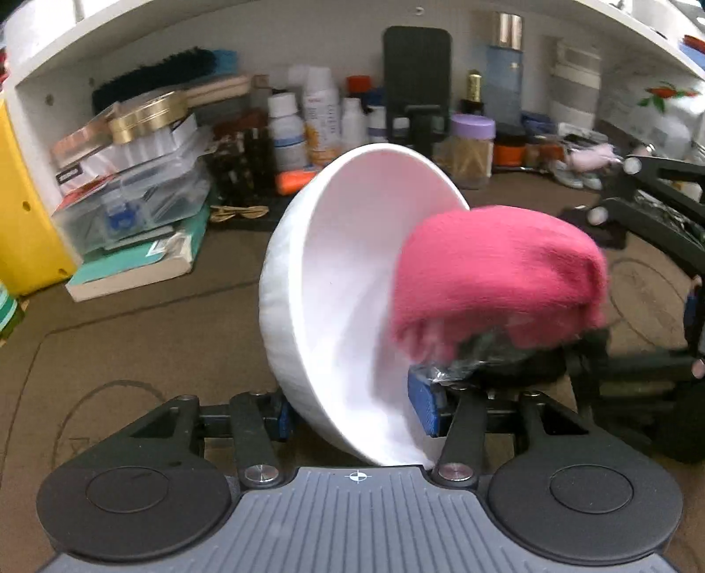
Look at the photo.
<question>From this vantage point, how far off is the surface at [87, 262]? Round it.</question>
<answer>Looks like 0.25 metres.</answer>
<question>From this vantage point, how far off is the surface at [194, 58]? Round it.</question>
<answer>Looks like 0.25 metres.</answer>
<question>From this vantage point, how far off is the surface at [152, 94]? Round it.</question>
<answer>Looks like 0.25 metres.</answer>
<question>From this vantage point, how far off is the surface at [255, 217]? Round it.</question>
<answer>Looks like 0.28 metres.</answer>
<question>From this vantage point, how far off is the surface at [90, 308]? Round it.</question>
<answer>Looks like 0.23 metres.</answer>
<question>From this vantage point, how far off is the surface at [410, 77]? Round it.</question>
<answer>Looks like 0.25 metres.</answer>
